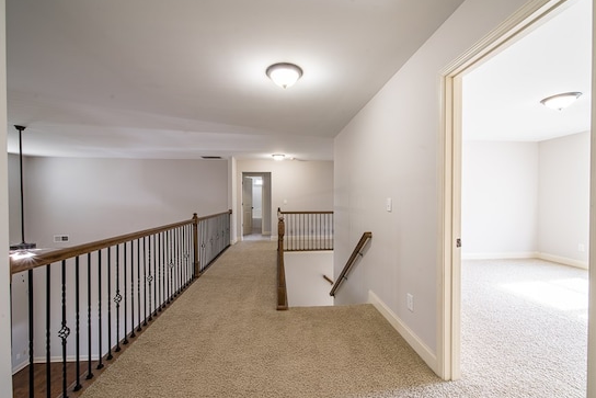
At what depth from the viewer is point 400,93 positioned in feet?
7.34

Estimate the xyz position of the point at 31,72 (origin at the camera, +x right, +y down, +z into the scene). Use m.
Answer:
(-2.40, -1.13, 2.27)

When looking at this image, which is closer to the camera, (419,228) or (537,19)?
(537,19)

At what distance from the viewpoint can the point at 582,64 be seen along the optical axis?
93.6 inches

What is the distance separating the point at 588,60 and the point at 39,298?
11.0 meters

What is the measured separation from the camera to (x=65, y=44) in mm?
1872

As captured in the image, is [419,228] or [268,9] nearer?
[268,9]

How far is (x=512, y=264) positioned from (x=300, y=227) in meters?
4.96

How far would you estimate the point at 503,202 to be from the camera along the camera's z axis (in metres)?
5.41

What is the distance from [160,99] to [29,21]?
4.17 feet

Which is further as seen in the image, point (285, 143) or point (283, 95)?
point (285, 143)

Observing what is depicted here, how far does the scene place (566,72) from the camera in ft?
8.38

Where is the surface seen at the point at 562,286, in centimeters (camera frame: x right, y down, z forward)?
(376, 125, 363)

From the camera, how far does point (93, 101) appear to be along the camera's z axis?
2.92 meters

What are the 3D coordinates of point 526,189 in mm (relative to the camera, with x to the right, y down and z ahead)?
(4828, -206, 5418)

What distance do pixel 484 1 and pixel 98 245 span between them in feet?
9.14

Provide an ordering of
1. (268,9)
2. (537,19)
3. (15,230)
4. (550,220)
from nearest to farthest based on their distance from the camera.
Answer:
(537,19), (268,9), (550,220), (15,230)

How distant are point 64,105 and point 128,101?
0.90 m

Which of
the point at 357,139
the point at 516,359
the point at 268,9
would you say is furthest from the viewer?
the point at 357,139

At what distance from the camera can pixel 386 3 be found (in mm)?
1508

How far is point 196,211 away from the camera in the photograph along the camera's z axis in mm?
7335

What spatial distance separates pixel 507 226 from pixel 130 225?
30.6 ft

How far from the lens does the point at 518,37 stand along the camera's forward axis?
129 cm
